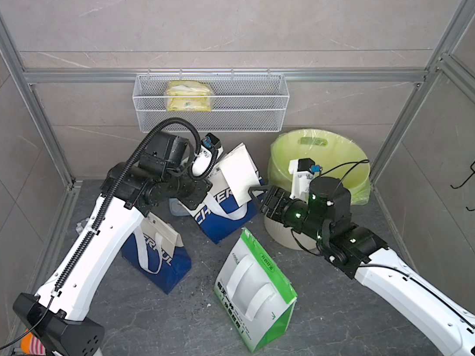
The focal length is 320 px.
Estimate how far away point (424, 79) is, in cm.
93.8
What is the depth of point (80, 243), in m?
0.446
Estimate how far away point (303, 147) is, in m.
0.972
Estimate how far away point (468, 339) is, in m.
0.416
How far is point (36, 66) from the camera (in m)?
0.929
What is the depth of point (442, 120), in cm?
92.1
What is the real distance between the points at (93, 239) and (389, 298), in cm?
46.5
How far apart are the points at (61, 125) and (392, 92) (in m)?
1.089
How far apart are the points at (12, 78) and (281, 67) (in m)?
0.780
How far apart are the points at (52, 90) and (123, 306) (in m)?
0.695
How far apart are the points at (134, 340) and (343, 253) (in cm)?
59.5
